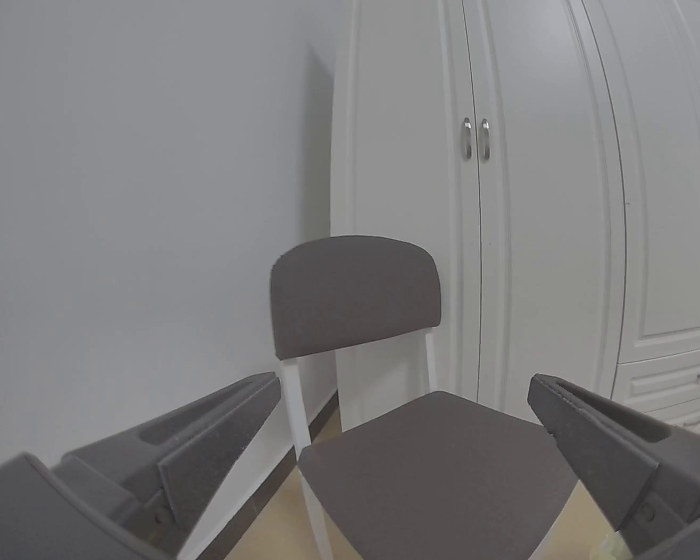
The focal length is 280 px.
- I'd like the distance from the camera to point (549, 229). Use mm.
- 553 mm
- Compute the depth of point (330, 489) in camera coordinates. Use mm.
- 371 mm
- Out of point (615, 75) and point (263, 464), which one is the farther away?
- Point (263, 464)
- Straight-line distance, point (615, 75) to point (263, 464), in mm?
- 1537 mm
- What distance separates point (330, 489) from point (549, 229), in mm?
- 700 mm
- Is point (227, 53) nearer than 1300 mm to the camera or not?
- Yes
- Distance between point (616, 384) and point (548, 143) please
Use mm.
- 700 mm
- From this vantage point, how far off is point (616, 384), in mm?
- 529 mm
